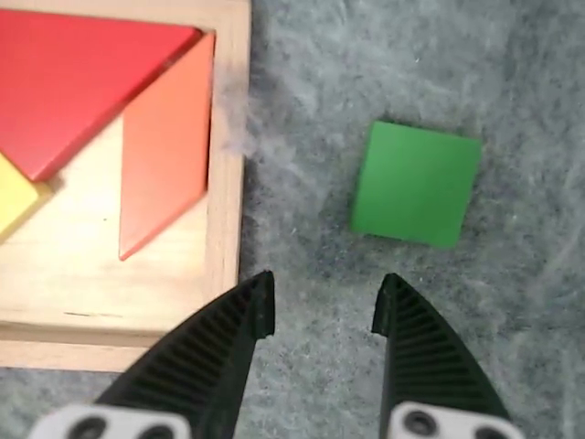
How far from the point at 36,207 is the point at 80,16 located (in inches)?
2.53

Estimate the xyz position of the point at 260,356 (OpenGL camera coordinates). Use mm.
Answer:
(-10, -53, -157)

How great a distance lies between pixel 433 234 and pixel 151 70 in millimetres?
108

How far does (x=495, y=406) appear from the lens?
8.0 cm

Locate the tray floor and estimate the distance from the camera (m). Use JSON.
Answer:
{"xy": [83, 265], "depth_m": 0.150}

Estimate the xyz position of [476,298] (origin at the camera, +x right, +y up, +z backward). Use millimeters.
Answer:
(70, -31, -156)

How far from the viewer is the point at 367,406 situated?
161 mm

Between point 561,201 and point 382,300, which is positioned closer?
point 382,300

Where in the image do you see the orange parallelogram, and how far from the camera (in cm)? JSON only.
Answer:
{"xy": [164, 156], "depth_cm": 13.9}

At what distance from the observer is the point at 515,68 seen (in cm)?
14.4

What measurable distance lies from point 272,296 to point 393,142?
6.4 cm

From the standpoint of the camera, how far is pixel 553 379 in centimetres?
16.1

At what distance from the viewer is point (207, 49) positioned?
5.20 inches

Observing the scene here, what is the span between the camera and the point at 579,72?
14.4cm

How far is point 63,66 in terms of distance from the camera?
133 mm

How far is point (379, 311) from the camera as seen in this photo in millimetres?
117

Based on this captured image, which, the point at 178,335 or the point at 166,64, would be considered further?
the point at 166,64

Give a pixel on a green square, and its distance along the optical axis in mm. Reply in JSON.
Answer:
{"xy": [417, 182], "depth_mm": 139}

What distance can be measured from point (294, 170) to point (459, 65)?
0.067 m

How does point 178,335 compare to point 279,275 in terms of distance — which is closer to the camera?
point 178,335
